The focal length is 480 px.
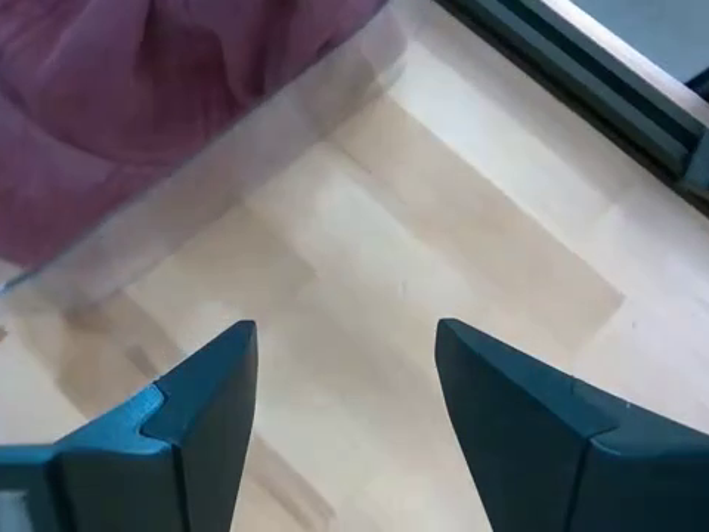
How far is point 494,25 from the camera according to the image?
0.771 ft

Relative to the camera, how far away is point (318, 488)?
219 mm

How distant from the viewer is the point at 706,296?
0.745ft

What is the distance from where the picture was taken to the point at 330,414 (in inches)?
8.74

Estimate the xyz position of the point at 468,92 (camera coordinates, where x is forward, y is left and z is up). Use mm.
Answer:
(237, -55, 84)

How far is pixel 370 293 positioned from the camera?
228 millimetres

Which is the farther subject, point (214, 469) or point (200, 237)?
point (200, 237)

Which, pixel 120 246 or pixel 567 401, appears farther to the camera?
pixel 120 246

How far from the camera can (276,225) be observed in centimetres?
23.1

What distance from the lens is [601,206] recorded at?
231 mm

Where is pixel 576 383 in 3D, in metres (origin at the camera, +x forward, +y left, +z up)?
(0.077, -0.034, -0.018)

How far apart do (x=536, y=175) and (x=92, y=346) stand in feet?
0.75

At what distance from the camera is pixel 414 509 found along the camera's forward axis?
218 millimetres

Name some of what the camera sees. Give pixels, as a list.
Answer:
- maroon hat (107, 102)

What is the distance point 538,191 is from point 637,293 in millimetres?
63

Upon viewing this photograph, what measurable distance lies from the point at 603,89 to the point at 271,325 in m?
0.18

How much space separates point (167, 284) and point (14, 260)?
0.229 ft
